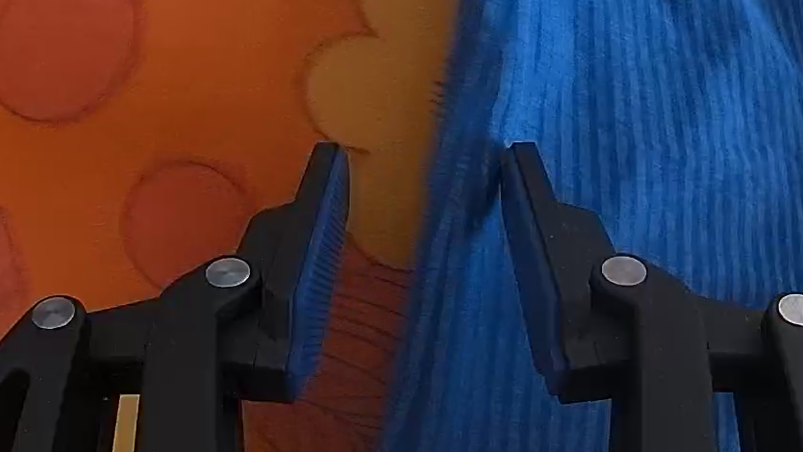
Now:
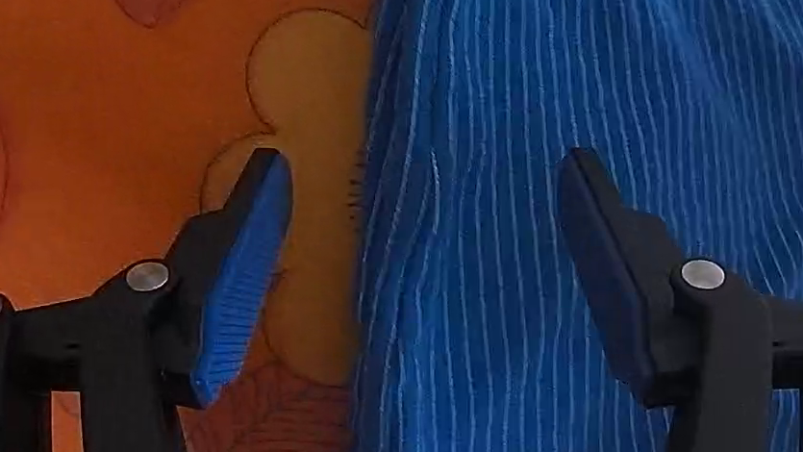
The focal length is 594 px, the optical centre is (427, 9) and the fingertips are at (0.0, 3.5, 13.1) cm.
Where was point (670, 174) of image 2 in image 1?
[741, 115]
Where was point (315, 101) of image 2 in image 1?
[413, 15]
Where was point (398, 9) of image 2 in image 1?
out of view
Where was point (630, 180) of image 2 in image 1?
[700, 115]
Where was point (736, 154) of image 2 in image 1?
out of view
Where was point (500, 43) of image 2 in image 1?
out of view
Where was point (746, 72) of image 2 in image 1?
out of view
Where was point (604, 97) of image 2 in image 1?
[674, 38]
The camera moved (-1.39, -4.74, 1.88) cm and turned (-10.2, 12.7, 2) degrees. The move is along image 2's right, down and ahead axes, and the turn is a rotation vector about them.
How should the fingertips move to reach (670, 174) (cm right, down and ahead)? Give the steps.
Same point in image 1: (741, 115)
Lens distortion: large, but it mostly cancels out here
With the camera's turn undone = (741, 115) rotated by (10.2, -12.7, -2) degrees = (586, -4)
Disparity in y = -4 - 174 = -178 px
Pixels from centre = -4 - 9 = -13 px
Depth = (focal length * move down - pixels from centre * move ahead) / disparity = (594 * (-4.74) - (-13) * 1.88) / (-178) = (-2815.56 - (-24.44)) / (-178) = -2791.12 / (-178) = 15.7 cm
Right of the camera ~ 7.0 cm
Down from the camera ~ 4.8 cm
Offset = (right, down, depth) - fingertips = (7.0, 4.8, 15.7) - (0.0, 3.5, 13.1) = (7.0, 1.3, 2.6) cm
Between the fingers? no
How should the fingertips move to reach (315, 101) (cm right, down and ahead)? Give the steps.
Same point in image 1: (413, 15)
Lens distortion: small
With the camera's turn undone = (413, 15) rotated by (10.2, -12.7, -2) degrees = (275, -91)
Disparity in y = -91 - 101 = -192 px
Pixels from centre = -91 - 9 = -100 px
Depth = (focal length * move down - pixels from centre * move ahead) / disparity = (594 * (-4.74) - (-100) * 1.88) / (-192) = (-2815.56 - (-188)) / (-192) = -2627.56 / (-192) = 13.7 cm
Right of the camera = (x - centre x) * depth / focal length = (315 - 427) * 13.7 / 594 = -2.6 cm
Down from the camera = (y - centre y) * depth / focal length = (101 - 9) * 13.7 / 594 = 2.1 cm
Offset = (right, down, depth) - fingertips = (-2.6, 2.1, 13.7) - (0.0, 3.5, 13.1) = (-2.6, -1.4, 0.6) cm
Between the fingers? maybe
